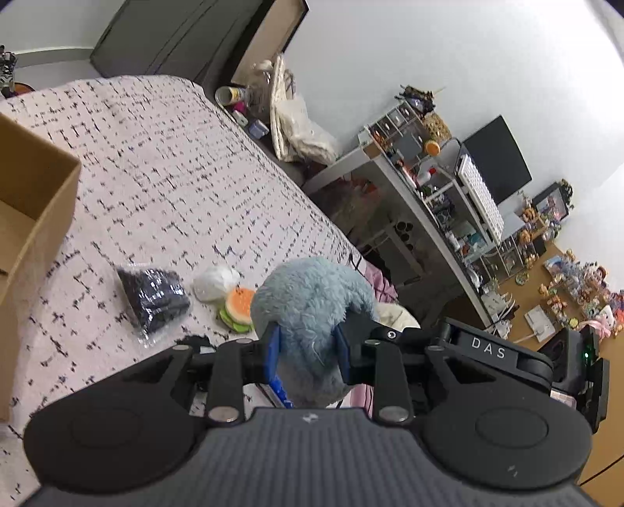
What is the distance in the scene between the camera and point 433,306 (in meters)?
1.337

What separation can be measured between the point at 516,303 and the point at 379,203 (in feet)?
2.451

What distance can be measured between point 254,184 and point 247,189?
3.3cm

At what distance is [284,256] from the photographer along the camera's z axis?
0.490 meters

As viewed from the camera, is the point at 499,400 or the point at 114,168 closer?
the point at 499,400

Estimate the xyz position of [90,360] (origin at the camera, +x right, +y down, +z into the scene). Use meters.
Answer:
(-0.179, 0.082, 0.177)

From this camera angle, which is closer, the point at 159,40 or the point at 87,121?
the point at 87,121

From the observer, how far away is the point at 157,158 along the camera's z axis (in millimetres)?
371

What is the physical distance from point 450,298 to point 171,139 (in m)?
1.357

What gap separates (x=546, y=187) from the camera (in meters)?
1.006

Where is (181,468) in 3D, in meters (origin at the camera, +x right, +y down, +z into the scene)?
(-0.024, 0.040, 0.041)

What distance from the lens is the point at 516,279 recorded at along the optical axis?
1.094 meters

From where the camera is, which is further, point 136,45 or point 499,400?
point 136,45

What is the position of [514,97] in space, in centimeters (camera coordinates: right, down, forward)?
(85.1, -67.9, 84.2)

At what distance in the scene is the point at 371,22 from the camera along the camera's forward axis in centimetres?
82.3

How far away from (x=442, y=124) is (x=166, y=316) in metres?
1.019

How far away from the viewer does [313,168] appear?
913 mm

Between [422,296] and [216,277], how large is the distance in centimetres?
114.6

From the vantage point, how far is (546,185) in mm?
1003

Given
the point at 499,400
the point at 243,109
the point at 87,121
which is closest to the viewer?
the point at 499,400

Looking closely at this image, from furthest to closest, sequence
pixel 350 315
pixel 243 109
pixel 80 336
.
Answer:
1. pixel 243 109
2. pixel 80 336
3. pixel 350 315

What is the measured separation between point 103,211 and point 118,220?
0.069 ft

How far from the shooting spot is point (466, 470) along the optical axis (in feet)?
0.126
